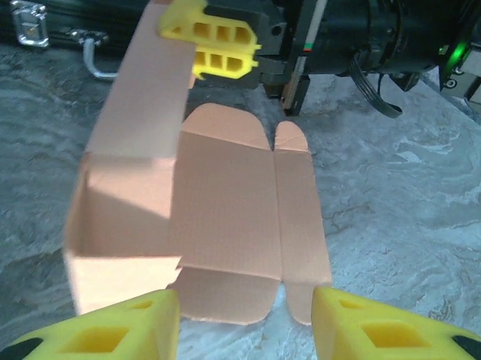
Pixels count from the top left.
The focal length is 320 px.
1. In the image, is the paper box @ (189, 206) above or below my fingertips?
In the image, the paper box @ (189, 206) is above the fingertips.
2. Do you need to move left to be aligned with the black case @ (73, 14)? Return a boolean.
True
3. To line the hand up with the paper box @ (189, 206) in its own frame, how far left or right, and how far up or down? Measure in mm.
Go 45 mm left and 57 mm down.
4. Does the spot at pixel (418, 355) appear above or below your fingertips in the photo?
In the photo, the spot at pixel (418, 355) is below the fingertips.
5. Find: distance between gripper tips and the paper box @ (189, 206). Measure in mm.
Distance is 178 mm.
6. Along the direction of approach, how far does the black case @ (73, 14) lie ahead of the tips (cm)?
About 26.4 cm along the axis.
